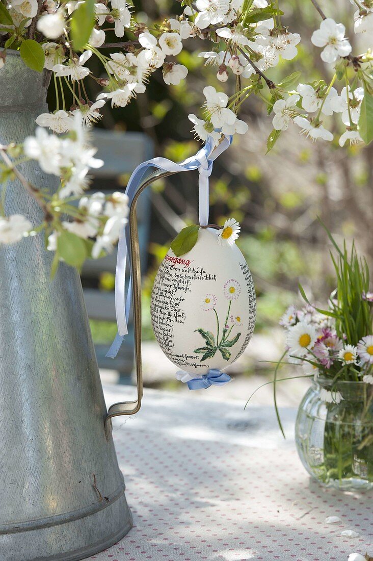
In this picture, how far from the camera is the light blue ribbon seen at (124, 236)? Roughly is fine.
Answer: about 62 cm
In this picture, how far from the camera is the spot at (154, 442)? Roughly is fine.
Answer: about 81 cm
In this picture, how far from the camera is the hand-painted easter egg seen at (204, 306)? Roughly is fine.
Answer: about 60 cm
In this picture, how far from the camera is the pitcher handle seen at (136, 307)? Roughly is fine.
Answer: about 61 cm
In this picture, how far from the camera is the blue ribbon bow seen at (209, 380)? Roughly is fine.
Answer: about 62 cm
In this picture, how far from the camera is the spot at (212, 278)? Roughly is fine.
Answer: about 61 cm
